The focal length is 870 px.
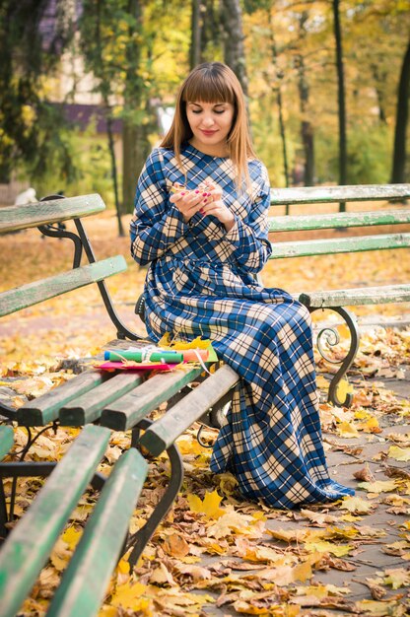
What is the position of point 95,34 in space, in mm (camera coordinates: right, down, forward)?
(-2073, -5160, 16344)

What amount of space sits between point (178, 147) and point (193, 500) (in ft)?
4.93

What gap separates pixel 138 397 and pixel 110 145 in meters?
16.2

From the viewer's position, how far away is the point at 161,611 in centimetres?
240

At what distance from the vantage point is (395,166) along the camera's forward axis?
2111 cm

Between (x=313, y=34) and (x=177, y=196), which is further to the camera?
(x=313, y=34)

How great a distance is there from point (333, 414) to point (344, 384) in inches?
8.7

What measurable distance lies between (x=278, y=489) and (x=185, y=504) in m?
0.36

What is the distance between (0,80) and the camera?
1641cm

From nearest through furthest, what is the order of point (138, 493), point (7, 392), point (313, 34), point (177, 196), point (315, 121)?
point (138, 493) → point (177, 196) → point (7, 392) → point (313, 34) → point (315, 121)

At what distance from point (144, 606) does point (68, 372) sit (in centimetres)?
300

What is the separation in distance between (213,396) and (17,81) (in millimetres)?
15300

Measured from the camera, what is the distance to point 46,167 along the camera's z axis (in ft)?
55.9

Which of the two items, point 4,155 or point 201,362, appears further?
point 4,155

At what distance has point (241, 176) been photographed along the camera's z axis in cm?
372

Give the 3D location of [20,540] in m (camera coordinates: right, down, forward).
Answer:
(-0.33, 0.41, 1.55)

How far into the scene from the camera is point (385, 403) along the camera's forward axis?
4914 millimetres

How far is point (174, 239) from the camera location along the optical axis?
3.60 metres

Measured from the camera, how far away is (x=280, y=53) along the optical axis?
76.2ft

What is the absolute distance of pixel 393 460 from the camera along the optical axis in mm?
3951

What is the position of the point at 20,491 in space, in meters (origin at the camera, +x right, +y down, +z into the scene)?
(-0.72, 0.71, 3.36)

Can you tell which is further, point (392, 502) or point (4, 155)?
point (4, 155)

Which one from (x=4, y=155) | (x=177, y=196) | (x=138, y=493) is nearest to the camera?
(x=138, y=493)
